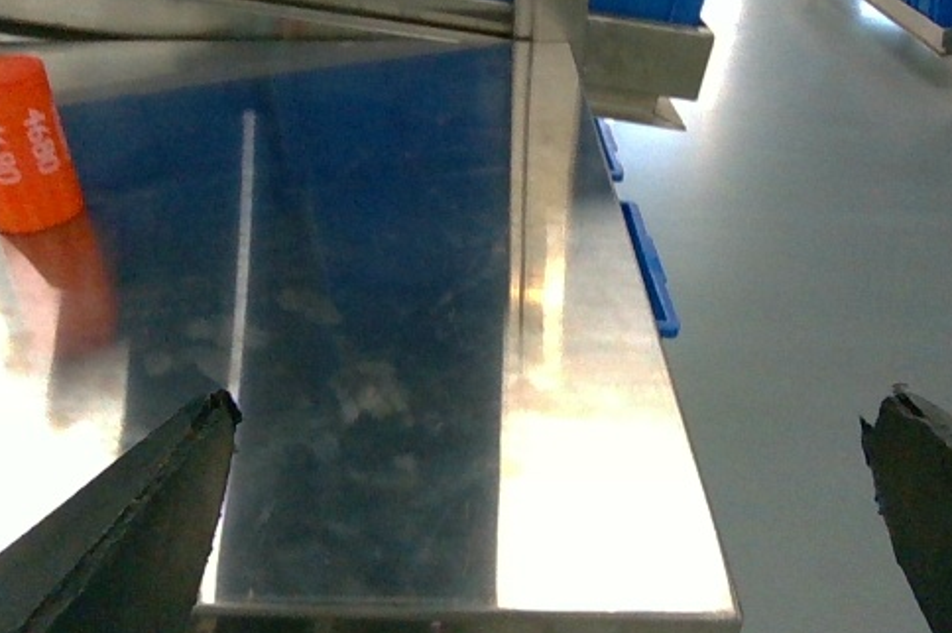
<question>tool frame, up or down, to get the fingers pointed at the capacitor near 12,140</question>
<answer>down</answer>
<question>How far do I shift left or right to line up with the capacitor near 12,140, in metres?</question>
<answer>0.24 m left</answer>
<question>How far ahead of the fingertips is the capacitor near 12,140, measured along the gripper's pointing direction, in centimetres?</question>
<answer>29 cm</answer>
